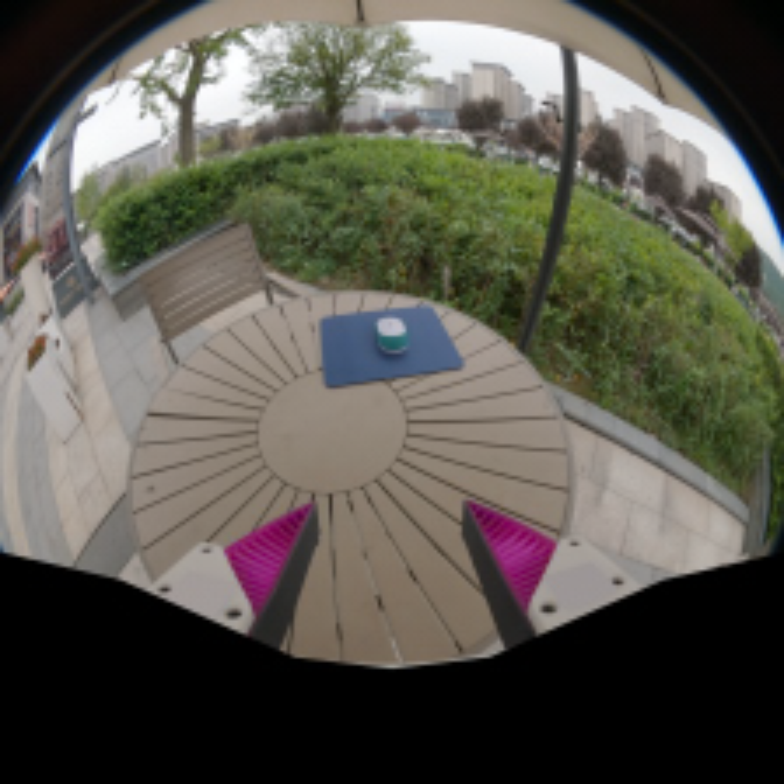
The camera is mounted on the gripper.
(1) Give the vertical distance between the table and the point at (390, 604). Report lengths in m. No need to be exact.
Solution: 0.00
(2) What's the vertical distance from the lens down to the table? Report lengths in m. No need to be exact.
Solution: 0.39
